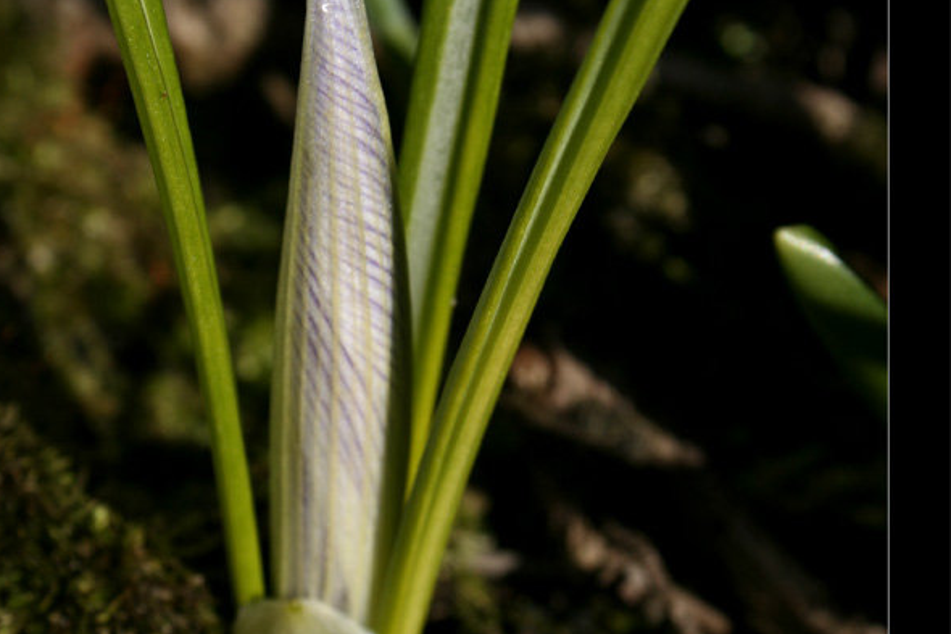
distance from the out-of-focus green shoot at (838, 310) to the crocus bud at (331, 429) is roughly 32 mm
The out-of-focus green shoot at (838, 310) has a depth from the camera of 80 mm.
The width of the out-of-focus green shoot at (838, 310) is 4 mm.
